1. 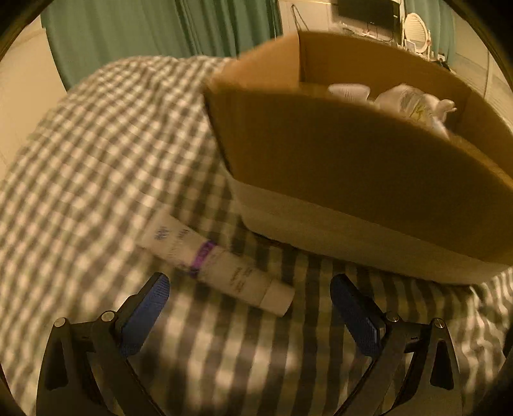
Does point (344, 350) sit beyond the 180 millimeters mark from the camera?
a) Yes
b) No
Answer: b
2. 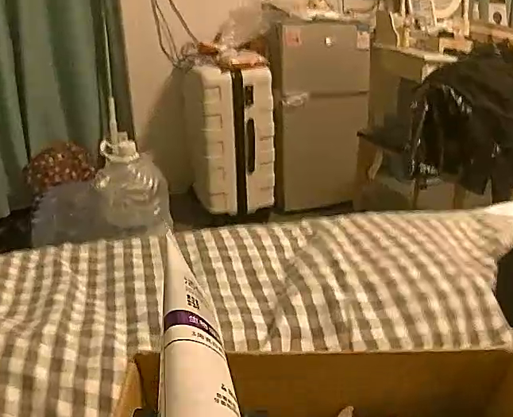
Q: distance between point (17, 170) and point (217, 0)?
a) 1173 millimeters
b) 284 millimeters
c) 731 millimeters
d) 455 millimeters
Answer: a
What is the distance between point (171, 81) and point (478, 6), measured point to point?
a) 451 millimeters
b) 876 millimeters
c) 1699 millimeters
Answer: c
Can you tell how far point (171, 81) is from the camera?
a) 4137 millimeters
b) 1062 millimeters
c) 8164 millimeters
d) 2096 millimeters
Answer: d
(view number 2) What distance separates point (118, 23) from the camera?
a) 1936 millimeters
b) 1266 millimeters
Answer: a
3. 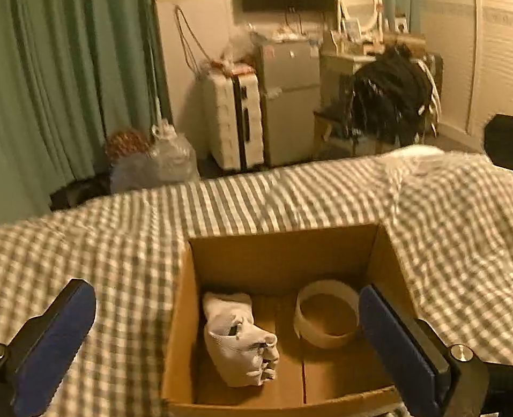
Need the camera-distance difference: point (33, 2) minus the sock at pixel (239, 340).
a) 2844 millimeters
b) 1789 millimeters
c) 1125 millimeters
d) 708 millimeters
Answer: c
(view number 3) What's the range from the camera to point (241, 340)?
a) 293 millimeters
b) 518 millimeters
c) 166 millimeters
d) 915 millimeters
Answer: a
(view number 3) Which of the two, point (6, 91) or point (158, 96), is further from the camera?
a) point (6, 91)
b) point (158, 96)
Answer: b
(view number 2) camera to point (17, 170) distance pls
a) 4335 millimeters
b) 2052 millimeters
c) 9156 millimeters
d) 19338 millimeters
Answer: b
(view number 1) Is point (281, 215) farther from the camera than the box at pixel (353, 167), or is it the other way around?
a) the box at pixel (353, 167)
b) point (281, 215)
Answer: b
